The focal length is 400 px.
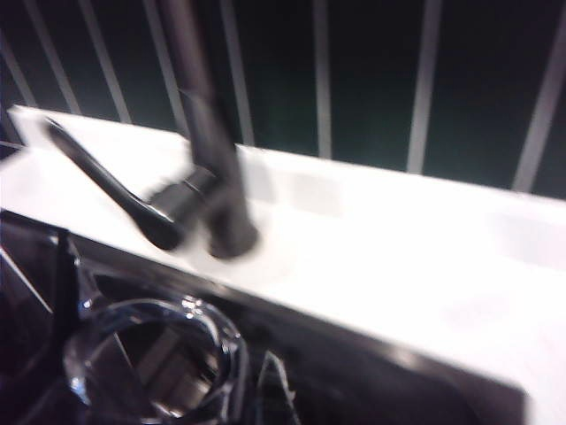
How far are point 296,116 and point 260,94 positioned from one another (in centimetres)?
3.7

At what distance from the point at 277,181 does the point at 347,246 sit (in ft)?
0.296

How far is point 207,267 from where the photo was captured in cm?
34.0

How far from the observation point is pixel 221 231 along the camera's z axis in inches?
12.89

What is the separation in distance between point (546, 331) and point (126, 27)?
1.359 ft

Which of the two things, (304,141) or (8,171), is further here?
(8,171)

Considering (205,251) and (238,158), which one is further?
(205,251)

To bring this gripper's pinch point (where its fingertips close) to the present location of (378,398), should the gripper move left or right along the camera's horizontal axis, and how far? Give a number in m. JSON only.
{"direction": "right", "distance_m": 0.062}

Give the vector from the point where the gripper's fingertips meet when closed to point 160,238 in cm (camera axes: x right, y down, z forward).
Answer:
(-7.7, -1.9, 17.5)

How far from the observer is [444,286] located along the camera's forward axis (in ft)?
1.005

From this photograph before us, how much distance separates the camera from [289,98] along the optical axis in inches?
13.23

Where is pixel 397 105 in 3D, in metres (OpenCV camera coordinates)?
(0.081, -0.078, 0.300)

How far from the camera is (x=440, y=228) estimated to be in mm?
331

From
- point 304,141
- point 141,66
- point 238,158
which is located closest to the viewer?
point 238,158

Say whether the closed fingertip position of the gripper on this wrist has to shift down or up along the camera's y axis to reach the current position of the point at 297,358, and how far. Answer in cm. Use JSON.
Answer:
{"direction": "down", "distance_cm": 5.8}

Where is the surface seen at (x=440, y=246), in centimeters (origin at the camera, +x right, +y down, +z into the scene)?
(12.9, 3.0, 33.9)

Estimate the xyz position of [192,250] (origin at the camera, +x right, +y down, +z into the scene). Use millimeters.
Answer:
(-86, 35, 360)

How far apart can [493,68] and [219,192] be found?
202mm

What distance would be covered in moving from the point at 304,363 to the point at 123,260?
18.7 cm

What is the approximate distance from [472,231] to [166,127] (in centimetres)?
30.7

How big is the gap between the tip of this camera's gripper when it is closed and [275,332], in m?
0.187

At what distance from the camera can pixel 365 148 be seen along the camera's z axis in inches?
13.10

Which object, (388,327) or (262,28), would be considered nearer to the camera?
(388,327)

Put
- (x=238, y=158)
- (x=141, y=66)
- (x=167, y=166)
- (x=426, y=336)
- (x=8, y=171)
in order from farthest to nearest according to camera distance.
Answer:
(x=8, y=171) > (x=167, y=166) > (x=141, y=66) > (x=238, y=158) > (x=426, y=336)

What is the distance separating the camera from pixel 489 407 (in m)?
0.227

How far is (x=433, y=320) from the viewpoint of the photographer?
0.929 ft

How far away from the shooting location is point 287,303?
0.305 m
